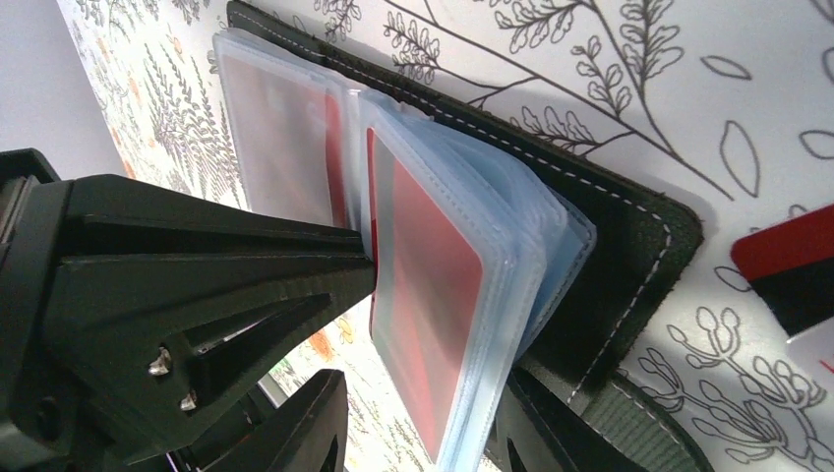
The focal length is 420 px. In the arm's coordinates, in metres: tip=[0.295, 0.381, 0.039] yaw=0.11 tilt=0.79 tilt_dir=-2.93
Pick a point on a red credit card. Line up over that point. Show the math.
Red credit card: at (783, 256)
Where the gripper would land: (452, 370)
Offset right in the image ≈ 0.047 m
Offset up in the image ≈ 0.043 m
Image right, in the arm's axes = (cos(yaw), sin(yaw)) = (cos(0.11), sin(0.11)) = (0.994, 0.110)
Image up, in the arm's axes = (-sin(yaw), cos(yaw)) = (-0.110, 0.994)
Move = offset right × image right + offset up × image up = 0.047 × (0.994, 0.110) + 0.043 × (-0.110, 0.994) = (0.042, 0.048) m
Target = tip + move = (0.295, 0.381) + (0.042, 0.048) = (0.337, 0.429) m
Length of the move = √(0.042² + 0.048²) = 0.064 m
Lined up to begin with (within 0.02 m)? 0.064 ≥ 0.02, so no
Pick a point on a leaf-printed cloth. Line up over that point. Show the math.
Leaf-printed cloth: at (676, 88)
Where the gripper would land: (452, 370)
Offset right in the image ≈ 0.027 m
Offset up in the image ≈ 0.064 m
Image right, in the arm's axes = (cos(yaw), sin(yaw)) = (cos(0.11), sin(0.11)) = (0.994, 0.110)
Image up, in the arm's axes = (-sin(yaw), cos(yaw)) = (-0.110, 0.994)
Move = offset right × image right + offset up × image up = 0.027 × (0.994, 0.110) + 0.064 × (-0.110, 0.994) = (0.020, 0.067) m
Target = tip + move = (0.295, 0.381) + (0.020, 0.067) = (0.315, 0.448) m
Length of the move = √(0.020² + 0.067²) = 0.070 m
Lined up to begin with (within 0.02 m)? 0.070 ≥ 0.02, so no
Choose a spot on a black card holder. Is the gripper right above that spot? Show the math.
Black card holder: at (650, 238)
Where the gripper would land: (452, 370)
Offset right in the image ≈ 0.030 m
Offset up in the image ≈ 0.040 m
Image right, in the arm's axes = (cos(yaw), sin(yaw)) = (cos(0.11), sin(0.11)) = (0.994, 0.110)
Image up, in the arm's axes = (-sin(yaw), cos(yaw)) = (-0.110, 0.994)
Move = offset right × image right + offset up × image up = 0.030 × (0.994, 0.110) + 0.040 × (-0.110, 0.994) = (0.025, 0.043) m
Target = tip + move = (0.295, 0.381) + (0.025, 0.043) = (0.320, 0.424) m
Length of the move = √(0.025² + 0.043²) = 0.050 m
Lined up (within 0.02 m)? 0.050 ≥ 0.02, so no
